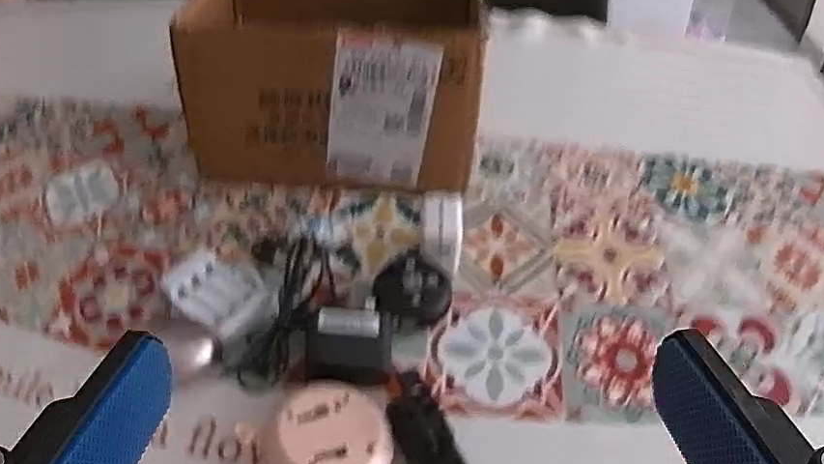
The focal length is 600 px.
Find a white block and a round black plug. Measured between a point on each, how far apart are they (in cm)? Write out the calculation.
White block: pixel (444, 226), depth ≈ 41.1 cm
Round black plug: pixel (413, 289), depth ≈ 38.9 cm
Gap across the image ≈ 4.5 cm
Depth gap = 41.1 - 38.9 = 2.2 cm
Straight-line distance = √(gap across the image² + depth gap²) = √(4.5² + 2.2²) = 5.0 cm
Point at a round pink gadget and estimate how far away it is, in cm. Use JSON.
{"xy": [324, 444], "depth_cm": 28.9}
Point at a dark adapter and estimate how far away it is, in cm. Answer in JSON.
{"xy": [346, 337], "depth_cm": 35.2}
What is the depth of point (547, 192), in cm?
51.1
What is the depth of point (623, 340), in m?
0.387
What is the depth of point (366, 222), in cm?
47.4
